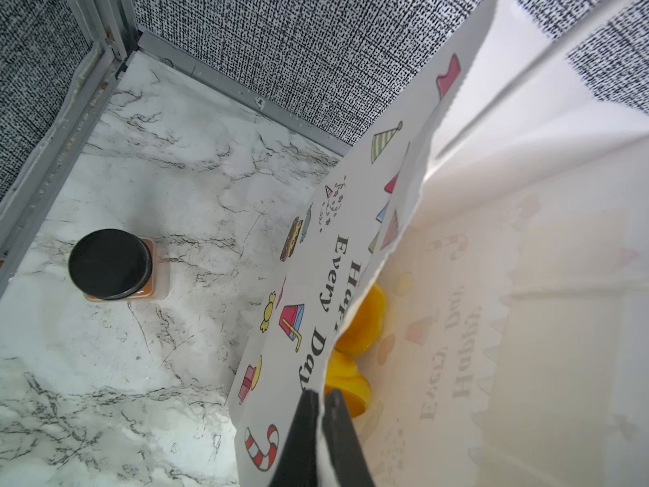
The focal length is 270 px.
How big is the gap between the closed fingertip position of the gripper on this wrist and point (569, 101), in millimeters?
132

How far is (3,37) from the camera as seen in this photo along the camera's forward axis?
22.9 cm

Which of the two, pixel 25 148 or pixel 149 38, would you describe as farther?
pixel 149 38

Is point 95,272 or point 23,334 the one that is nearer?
point 95,272

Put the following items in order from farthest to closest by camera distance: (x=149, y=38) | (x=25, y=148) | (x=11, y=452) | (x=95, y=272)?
(x=149, y=38), (x=25, y=148), (x=11, y=452), (x=95, y=272)

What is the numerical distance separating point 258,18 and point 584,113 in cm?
31.1

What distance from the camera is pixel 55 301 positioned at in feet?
0.755

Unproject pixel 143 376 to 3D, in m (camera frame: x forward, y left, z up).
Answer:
(0.247, 0.170, -0.116)

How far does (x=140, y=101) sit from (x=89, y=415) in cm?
29.2

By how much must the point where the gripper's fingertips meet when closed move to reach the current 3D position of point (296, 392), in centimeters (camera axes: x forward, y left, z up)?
(-0.3, 0.6, 0.4)

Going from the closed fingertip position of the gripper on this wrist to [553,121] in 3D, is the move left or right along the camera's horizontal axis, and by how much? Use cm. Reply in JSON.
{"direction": "right", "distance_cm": 9.0}

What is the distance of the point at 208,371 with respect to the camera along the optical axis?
26.9 centimetres

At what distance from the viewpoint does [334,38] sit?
11.67 inches

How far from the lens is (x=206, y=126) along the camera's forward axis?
0.312 meters

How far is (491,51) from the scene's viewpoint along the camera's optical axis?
0.078m

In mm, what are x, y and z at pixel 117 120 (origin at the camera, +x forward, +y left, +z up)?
(277, 218, 120)

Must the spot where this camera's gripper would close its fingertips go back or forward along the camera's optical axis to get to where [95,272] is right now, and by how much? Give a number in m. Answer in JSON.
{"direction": "forward", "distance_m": 0.069}

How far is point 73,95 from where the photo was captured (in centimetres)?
30.5

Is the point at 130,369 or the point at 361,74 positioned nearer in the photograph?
the point at 130,369

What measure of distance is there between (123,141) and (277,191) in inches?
6.59

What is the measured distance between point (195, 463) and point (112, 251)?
0.209m

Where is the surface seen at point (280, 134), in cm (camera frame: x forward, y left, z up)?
(34.7, 5.7, 13.0)

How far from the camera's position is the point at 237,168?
31.7cm

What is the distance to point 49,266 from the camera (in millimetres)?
233

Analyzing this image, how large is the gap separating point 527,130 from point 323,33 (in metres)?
0.261

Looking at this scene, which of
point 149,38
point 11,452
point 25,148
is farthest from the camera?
point 149,38
